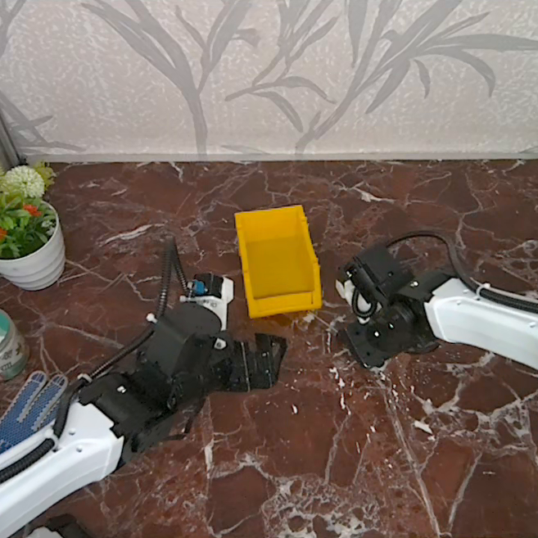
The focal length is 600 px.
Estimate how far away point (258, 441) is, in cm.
87.4
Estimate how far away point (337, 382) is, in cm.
93.2
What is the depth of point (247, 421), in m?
0.897
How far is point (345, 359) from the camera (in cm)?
95.8
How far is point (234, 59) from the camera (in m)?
1.104
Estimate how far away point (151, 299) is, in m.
1.029
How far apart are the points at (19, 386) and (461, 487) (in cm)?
66.4
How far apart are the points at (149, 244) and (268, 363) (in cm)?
45.3
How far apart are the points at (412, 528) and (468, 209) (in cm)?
58.9
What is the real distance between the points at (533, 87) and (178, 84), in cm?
68.0
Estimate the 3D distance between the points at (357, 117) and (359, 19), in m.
0.222
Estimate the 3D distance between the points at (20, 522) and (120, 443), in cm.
10.2
